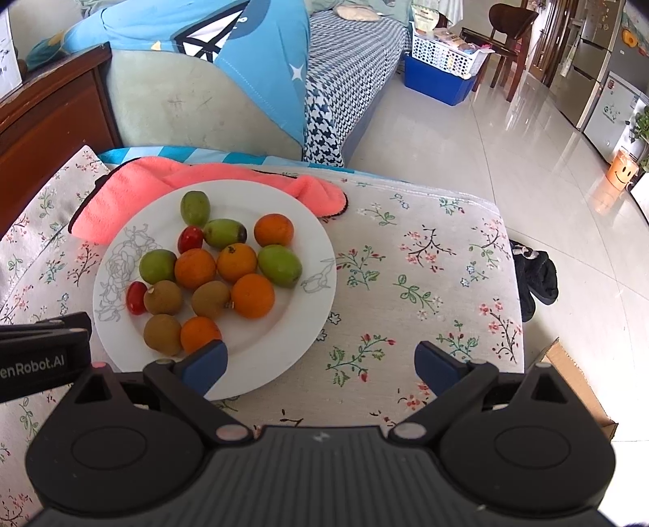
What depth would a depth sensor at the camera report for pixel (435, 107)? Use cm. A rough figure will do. Approximately 130 centimeters.
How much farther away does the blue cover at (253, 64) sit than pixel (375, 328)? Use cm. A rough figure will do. Approximately 4 centimeters.
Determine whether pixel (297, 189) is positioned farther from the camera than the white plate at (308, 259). Yes.
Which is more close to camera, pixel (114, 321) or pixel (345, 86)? Pixel (114, 321).
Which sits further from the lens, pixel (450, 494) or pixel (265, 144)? Pixel (265, 144).
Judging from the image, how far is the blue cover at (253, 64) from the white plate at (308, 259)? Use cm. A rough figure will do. Approximately 23 centimeters.
